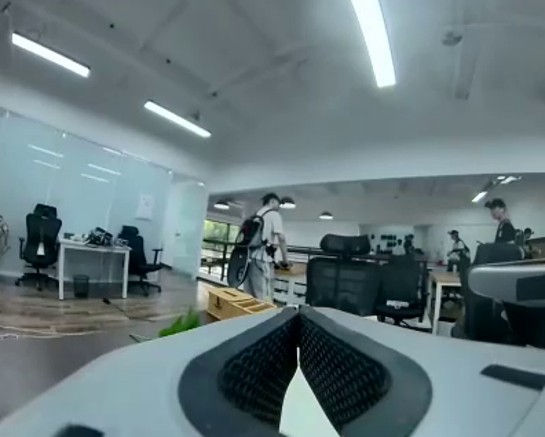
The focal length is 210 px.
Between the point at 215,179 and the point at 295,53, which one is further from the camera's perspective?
the point at 215,179

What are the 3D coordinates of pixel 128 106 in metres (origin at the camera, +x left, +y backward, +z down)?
(2.821, -3.302, -2.096)

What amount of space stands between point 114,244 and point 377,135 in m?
4.39

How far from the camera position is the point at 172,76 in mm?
2927

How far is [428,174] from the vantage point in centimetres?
241.5

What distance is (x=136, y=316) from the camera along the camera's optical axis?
2.23 m

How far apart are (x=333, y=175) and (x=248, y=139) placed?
2284 mm

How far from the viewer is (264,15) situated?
1.96 m

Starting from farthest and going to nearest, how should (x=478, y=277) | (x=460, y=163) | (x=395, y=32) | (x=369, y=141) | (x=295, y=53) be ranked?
1. (x=369, y=141)
2. (x=295, y=53)
3. (x=460, y=163)
4. (x=395, y=32)
5. (x=478, y=277)

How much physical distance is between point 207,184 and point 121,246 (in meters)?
2.60

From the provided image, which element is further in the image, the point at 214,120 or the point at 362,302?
the point at 214,120

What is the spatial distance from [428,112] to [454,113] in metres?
0.40

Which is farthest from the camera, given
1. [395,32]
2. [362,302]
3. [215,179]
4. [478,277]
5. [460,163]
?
[215,179]

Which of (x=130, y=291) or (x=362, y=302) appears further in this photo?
(x=130, y=291)

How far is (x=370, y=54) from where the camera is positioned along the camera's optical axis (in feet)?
4.80

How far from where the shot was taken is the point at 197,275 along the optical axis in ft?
15.68

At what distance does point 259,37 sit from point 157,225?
3.83 m

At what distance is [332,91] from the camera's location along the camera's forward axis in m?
3.16

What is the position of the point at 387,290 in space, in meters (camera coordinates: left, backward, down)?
(-1.430, -2.336, 0.925)

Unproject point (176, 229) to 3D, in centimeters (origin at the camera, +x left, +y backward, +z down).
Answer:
(250.1, -523.9, 30.5)

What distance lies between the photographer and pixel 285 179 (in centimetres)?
377.4

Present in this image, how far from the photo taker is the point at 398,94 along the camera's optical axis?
2701mm

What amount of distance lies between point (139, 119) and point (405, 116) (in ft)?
15.82
